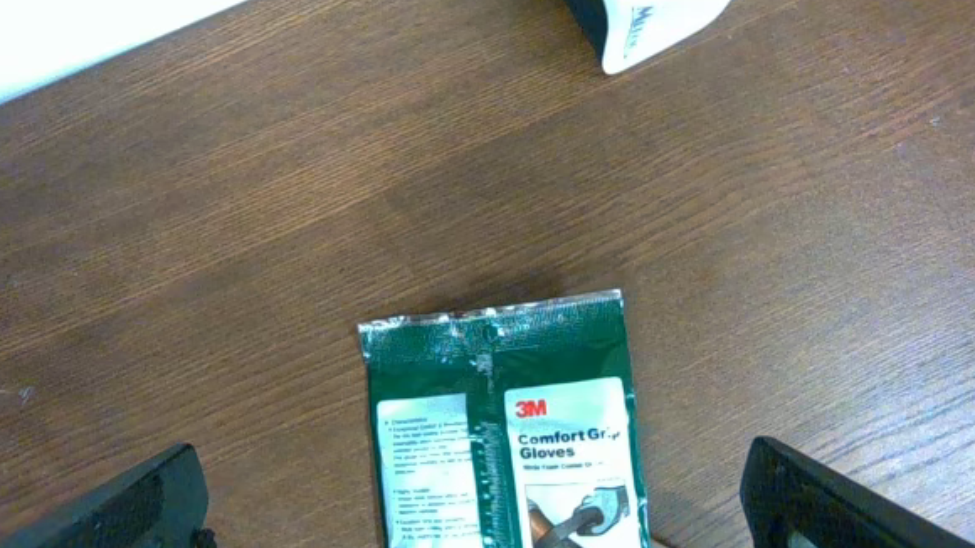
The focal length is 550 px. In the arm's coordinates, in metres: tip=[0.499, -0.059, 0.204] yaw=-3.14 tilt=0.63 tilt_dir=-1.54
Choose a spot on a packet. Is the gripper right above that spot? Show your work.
Packet: pixel (500, 384)
Where the gripper would land: (481, 406)
Gap right in the image ≈ 0.009 m
Gap up in the image ≈ 0.012 m
Image right, in the arm's axes = (cos(yaw), sin(yaw)) = (cos(-3.14), sin(-3.14)) = (-1.000, -0.002)
Image up, in the arm's axes = (-sin(yaw), cos(yaw)) = (0.002, -1.000)
Move = gap right × image right + gap up × image up = 0.009 × (-1.000, -0.002) + 0.012 × (0.002, -1.000) = (-0.009, -0.012) m
New position = tip + move = (0.499, -0.059) + (-0.009, -0.012) = (0.490, -0.071) m
Length of the move = √((-0.009)² + (-0.012)²) = 0.015 m
Lined up (within 0.02 m)? 0.015 < 0.02, so yes
